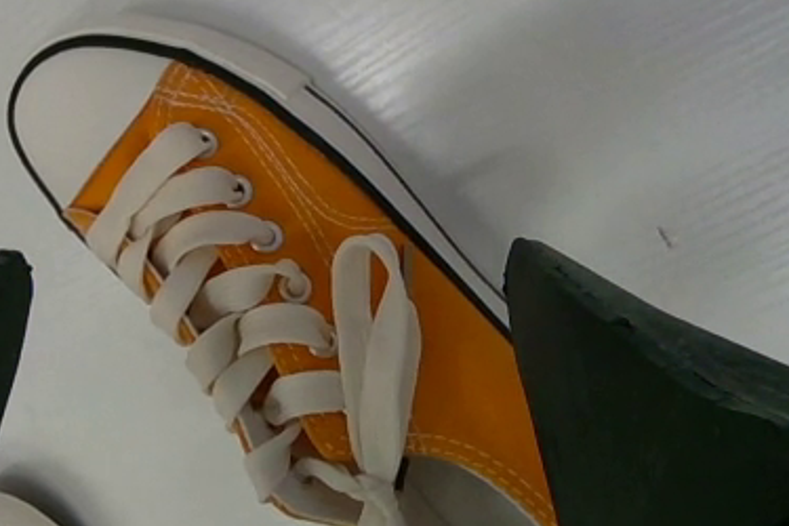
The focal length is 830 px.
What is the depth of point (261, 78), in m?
0.251
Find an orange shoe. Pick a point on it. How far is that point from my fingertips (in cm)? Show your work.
Where the fingertips would meet: pixel (265, 263), depth ≈ 14.9 cm
Orange shoe: pixel (344, 337), depth ≈ 21.8 cm
Forward = object depth − fingertip depth = 21.8 − 14.9 = 6.9 cm
Right of the fingertips ≈ 1.8 cm
Down from the fingertips ≈ 2.8 cm
Distance = √(forward² + right² + down²) = √(6.9² + 1.8² + 2.8²) = 7.7 cm
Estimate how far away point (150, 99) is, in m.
0.246
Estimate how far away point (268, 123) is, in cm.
24.5
